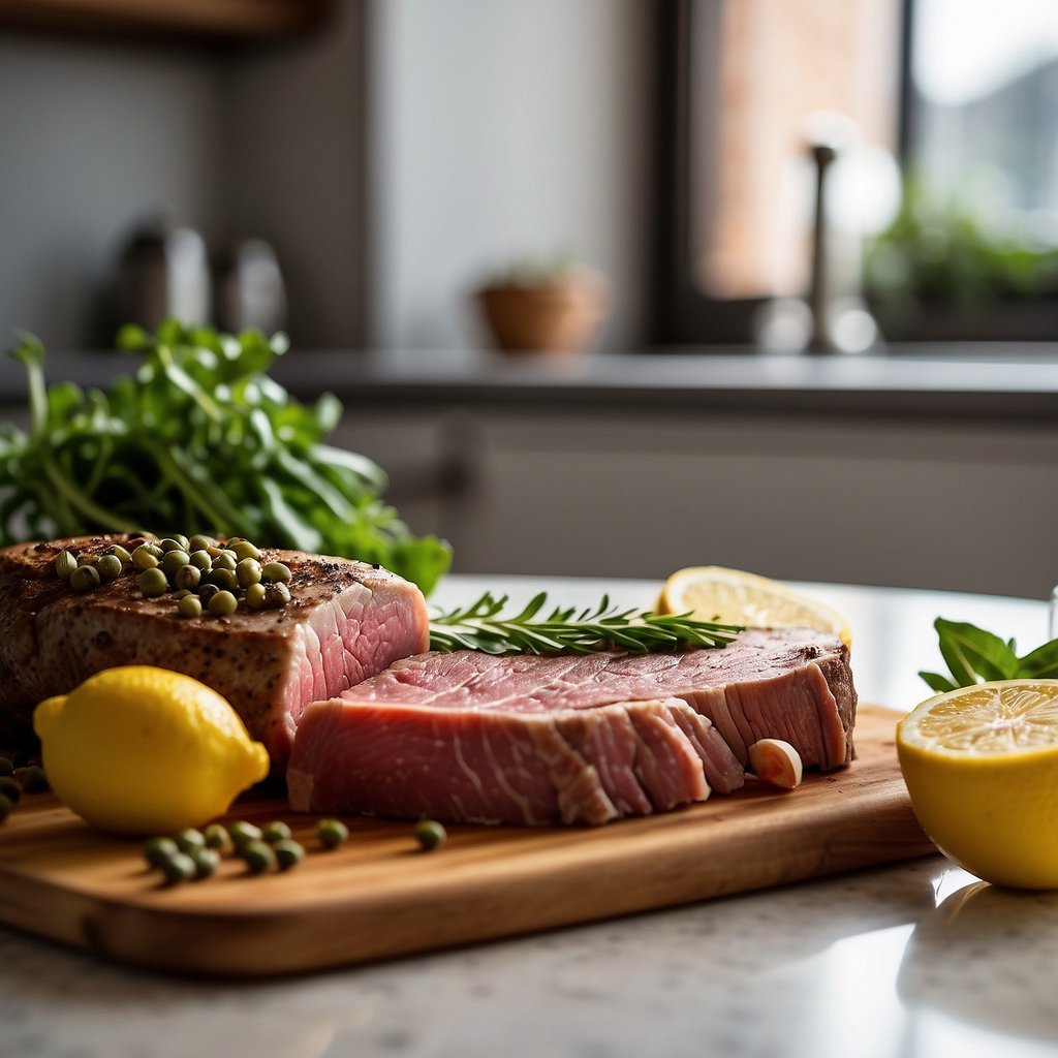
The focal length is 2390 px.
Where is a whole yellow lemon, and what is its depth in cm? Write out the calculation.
Position in the image: (145, 750)
Opposite edges: (37, 734), (268, 767)
Size in the image = sqrt((268 - 37)^2 + (767 - 734)^2) = 233 px
True size ≈ 7.5 cm
Depth = focal length * true size / size in the image = 2390 * 7.5 / 233 = 76.9 cm
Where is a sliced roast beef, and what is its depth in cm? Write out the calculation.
Position in the image: (570, 732)
Opposite edges: (291, 760), (853, 697)
Size in the image = sqrt((853 - 291)^2 + (760 - 697)^2) = 566 px
True size ≈ 19.3 cm
Depth = focal length * true size / size in the image = 2390 * 19.3 / 566 = 81.5 cm
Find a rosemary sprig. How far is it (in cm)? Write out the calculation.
Position in the image: (569, 629)
Opposite edges: (430, 627), (741, 629)
Size in the image = sqrt((741 - 430)^2 + (629 - 627)^2) = 311 px
True size ≈ 12.1 cm
Depth = focal length * true size / size in the image = 2390 * 12.1 / 311 = 93.0 cm
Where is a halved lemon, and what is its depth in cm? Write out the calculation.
Position in the image: (746, 602)
Opposite edges: (665, 585), (847, 625)
Size in the image = sqrt((847 - 665)^2 + (625 - 585)^2) = 186 px
True size ≈ 8.2 cm
Depth = focal length * true size / size in the image = 2390 * 8.2 / 186 = 105.4 cm
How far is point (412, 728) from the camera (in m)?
0.808
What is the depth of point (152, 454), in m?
1.165
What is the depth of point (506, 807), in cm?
79.4
